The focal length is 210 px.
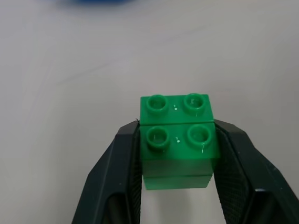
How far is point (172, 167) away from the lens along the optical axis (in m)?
0.08

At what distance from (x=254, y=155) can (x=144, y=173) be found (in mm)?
45

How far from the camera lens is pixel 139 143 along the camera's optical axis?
0.08m

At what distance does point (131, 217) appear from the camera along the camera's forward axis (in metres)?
0.06

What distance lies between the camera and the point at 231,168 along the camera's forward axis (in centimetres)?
6.7

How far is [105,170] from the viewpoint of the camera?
6.4 cm

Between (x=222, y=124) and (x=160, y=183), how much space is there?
40 mm

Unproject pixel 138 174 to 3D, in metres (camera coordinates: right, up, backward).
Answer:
(-0.004, -0.023, -0.075)

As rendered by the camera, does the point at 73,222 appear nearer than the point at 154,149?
Yes

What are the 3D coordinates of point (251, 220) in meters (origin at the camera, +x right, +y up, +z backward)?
(0.030, -0.033, -0.060)

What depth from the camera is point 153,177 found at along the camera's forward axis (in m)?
0.09

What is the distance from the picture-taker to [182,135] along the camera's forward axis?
82mm

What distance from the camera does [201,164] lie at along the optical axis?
0.08 metres

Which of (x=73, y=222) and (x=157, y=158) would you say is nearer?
(x=73, y=222)

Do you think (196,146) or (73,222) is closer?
(73,222)

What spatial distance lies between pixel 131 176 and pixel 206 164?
34 mm

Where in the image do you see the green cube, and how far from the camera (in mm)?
(178, 142), 80 mm

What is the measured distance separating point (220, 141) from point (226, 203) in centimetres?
2.2
